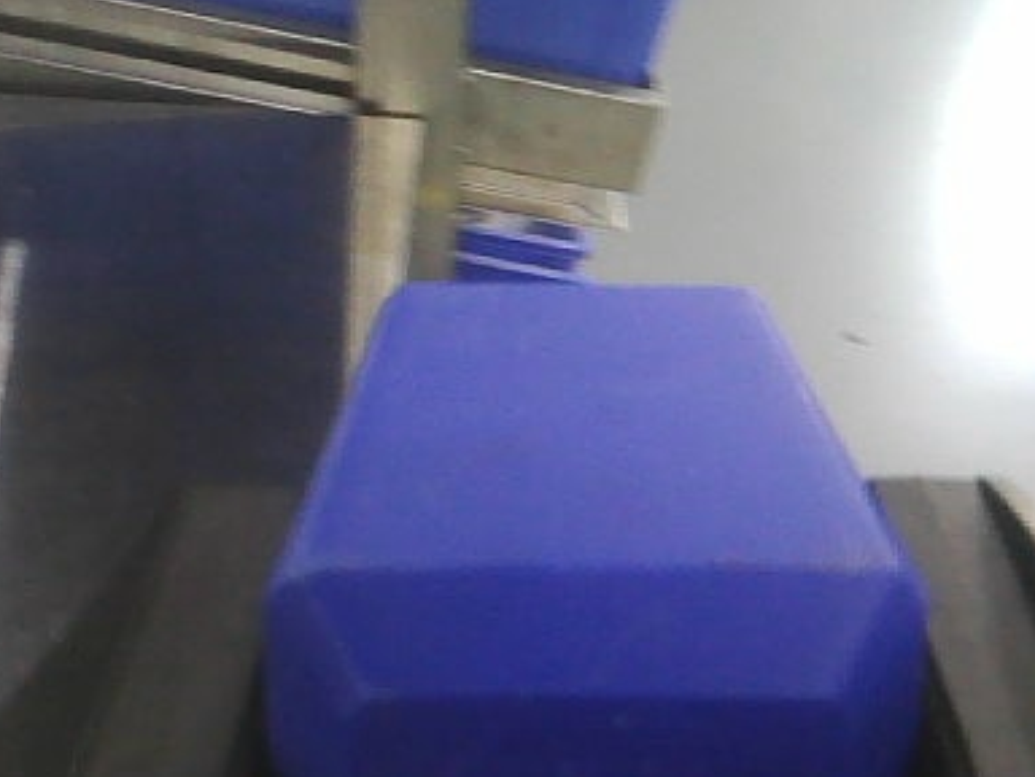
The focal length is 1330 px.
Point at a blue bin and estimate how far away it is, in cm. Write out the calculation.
Position in the image: (599, 605)
Edges: (270, 593), (920, 593)
Span in pixels = 920 − 270 = 650 px
True span ≈ 3.9 cm
Depth = focal length × true span / span in pixels = 1330 × 3.9 / 650 = 8.0 cm
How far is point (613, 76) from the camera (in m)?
0.824
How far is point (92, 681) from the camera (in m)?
0.086
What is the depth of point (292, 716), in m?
0.080
